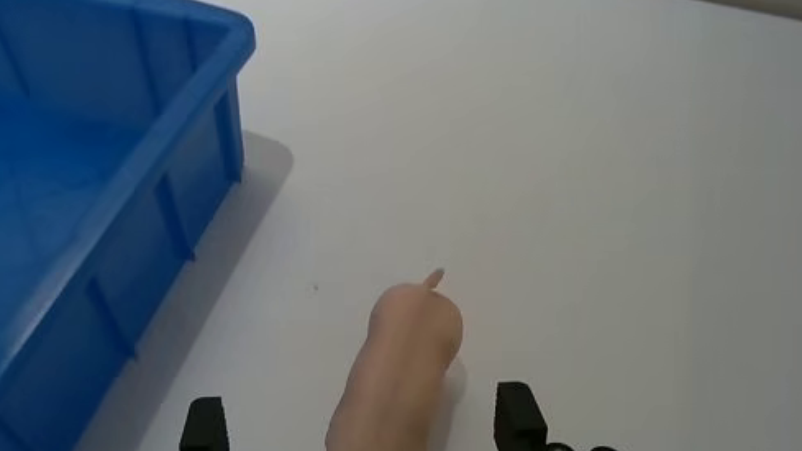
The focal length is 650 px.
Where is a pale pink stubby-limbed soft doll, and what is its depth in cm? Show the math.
Pixel: (382, 419)
Endpoints: (343, 395), (432, 427)
Size in the image = √((432 − 343)² + (427 − 395)²) = 95 px
Physical size ≈ 2.8 cm
Depth = focal length × physical size / size in the image = 650 × 2.8 / 95 = 19.2 cm
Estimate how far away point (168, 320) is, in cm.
24.7
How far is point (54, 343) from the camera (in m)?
0.182
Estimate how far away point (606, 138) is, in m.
0.316
